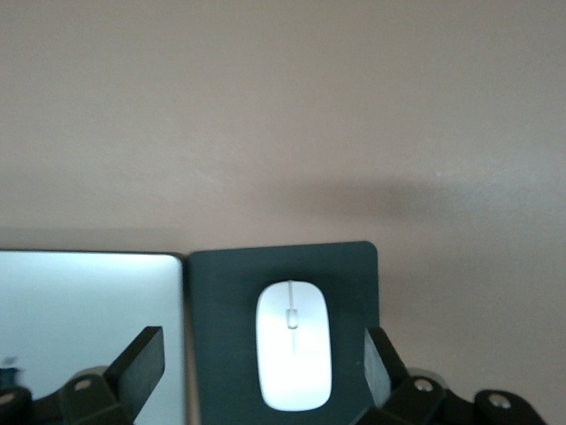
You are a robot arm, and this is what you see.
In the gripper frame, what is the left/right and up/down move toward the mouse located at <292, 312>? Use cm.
1.5 cm to the right, 2.6 cm down.
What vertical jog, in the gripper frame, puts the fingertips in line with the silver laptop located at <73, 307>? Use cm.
2.3 cm down.
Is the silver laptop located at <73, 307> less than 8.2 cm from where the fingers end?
No.
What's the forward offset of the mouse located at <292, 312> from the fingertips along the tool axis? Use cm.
11.3 cm.
